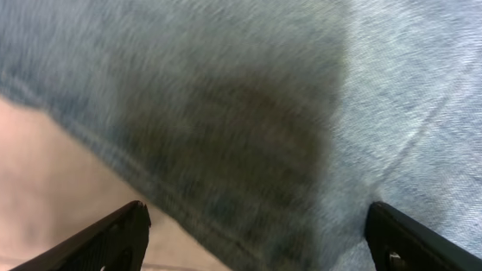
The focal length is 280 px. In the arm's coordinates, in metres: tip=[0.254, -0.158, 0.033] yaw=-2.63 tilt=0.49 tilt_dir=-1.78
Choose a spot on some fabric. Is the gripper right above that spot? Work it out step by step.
Fabric: pixel (289, 91)
Going straight down, the gripper lands at: (256, 217)
Offset right in the picture ≈ 0.007 m
Offset up in the picture ≈ 0.043 m
Picture right, in the arm's axes = (cos(yaw), sin(yaw)) = (cos(-2.63), sin(-2.63)) = (-0.872, -0.490)
Picture up, in the arm's axes = (-sin(yaw), cos(yaw)) = (0.490, -0.872)
Move = offset right · picture right + offset up · picture up = 0.007 · (-0.872, -0.490) + 0.043 · (0.490, -0.872) = (0.015, -0.041) m
Goal = tip + move = (0.254, -0.158) + (0.015, -0.041) = (0.269, -0.199) m
Distance to move = √(0.015² + (-0.041)²) = 0.044 m
Lined up (within 0.02 m)? 0.044 ≥ 0.02, so no
